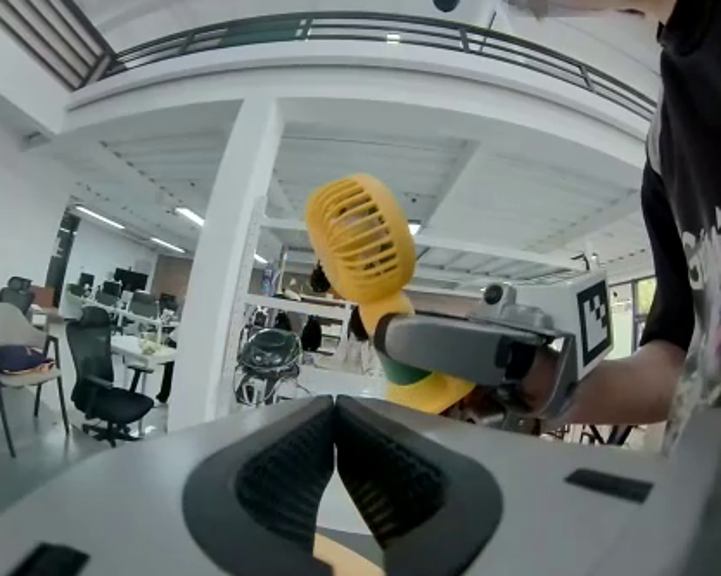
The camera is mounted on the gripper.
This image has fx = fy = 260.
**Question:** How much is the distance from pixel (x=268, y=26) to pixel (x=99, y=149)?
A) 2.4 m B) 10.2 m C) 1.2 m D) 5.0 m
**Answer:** A

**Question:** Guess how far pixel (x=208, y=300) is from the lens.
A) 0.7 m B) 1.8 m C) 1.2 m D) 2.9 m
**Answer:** C

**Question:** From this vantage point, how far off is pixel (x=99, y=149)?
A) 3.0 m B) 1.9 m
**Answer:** B

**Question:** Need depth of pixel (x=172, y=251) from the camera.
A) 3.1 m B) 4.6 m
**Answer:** B

